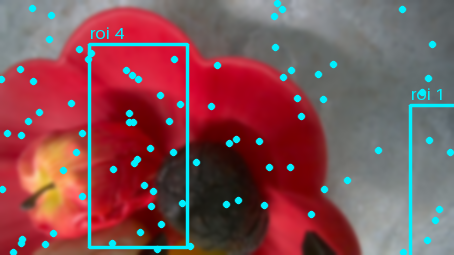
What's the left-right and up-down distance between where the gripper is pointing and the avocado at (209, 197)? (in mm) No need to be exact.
Left: 12 millimetres and up: 18 millimetres

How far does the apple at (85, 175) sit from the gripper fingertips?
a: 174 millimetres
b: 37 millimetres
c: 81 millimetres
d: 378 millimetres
c: 81 millimetres

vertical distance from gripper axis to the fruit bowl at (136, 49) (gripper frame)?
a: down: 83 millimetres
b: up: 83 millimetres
b: up: 83 millimetres

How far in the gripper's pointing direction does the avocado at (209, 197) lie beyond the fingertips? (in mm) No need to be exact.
11 millimetres

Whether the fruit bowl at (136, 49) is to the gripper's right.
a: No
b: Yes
a: No

